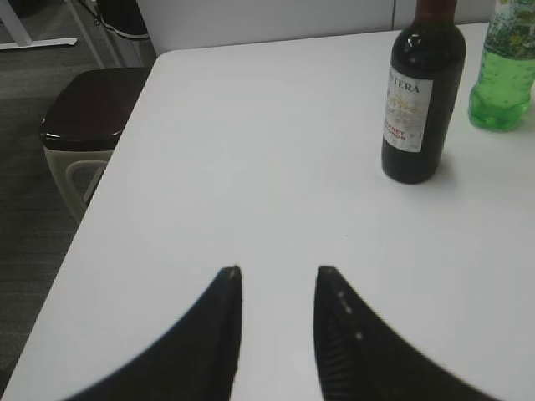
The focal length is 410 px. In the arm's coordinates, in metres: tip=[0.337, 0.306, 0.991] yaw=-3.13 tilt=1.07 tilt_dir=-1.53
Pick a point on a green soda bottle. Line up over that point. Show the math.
Green soda bottle: pixel (500, 96)
Going straight down, the gripper lands: below the image
Offset right in the image ~ 0.242 m
Offset up in the image ~ 0.330 m
Image right, in the arm's axes = (cos(yaw), sin(yaw)) = (cos(-3.13), sin(-3.13)) = (-1.000, -0.012)
Image up, in the arm's axes = (-sin(yaw), cos(yaw)) = (0.012, -1.000)
Move = offset right * image right + offset up * image up = 0.242 * (-1.000, -0.012) + 0.330 * (0.012, -1.000) = (-0.238, -0.333) m
New position = tip + move = (0.337, 0.306) + (-0.238, -0.333) = (0.099, -0.027) m
Length of the move = sqrt((-0.238)**2 + (-0.333)**2) = 0.409 m
Lined up before the move (within 0.02 m)? 0.409 >= 0.02, so no
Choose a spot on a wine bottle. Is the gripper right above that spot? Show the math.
Wine bottle: pixel (430, 49)
Going straight down, the gripper lands: below the image
Offset right in the image ~ 0.125 m
Offset up in the image ~ 0.265 m
Image right, in the arm's axes = (cos(yaw), sin(yaw)) = (cos(-3.13), sin(-3.13)) = (-1.000, -0.012)
Image up, in the arm's axes = (-sin(yaw), cos(yaw)) = (0.012, -1.000)
Move = offset right * image right + offset up * image up = 0.125 * (-1.000, -0.012) + 0.265 * (0.012, -1.000) = (-0.122, -0.267) m
New position = tip + move = (0.337, 0.306) + (-0.122, -0.267) = (0.215, 0.039) m
Length of the move = sqrt((-0.122)**2 + (-0.267)**2) = 0.294 m
Lined up (within 0.02 m)? 0.294 >= 0.02, so no
